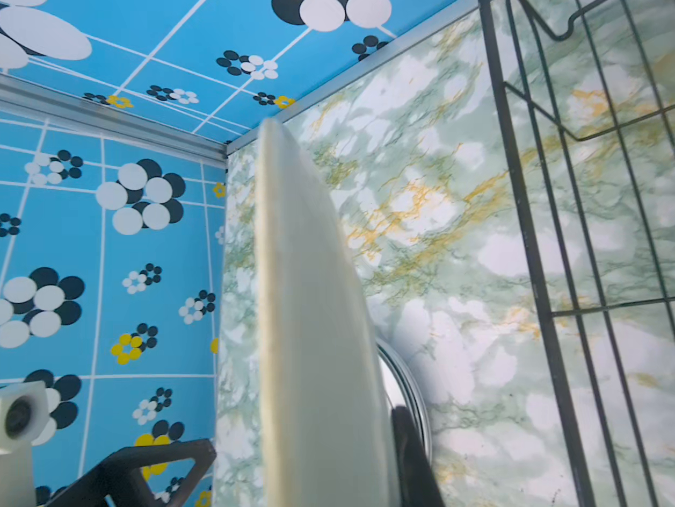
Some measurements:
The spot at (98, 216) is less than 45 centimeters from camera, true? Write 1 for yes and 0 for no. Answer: 0
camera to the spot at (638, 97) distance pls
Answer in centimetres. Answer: ~25.3 centimeters.
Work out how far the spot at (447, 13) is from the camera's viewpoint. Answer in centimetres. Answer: ~38.0 centimeters.
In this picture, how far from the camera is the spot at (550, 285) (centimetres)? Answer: ~28.9 centimeters.
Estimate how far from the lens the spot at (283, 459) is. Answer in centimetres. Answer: ~5.5 centimeters.
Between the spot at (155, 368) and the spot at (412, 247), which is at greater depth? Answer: The spot at (155, 368).
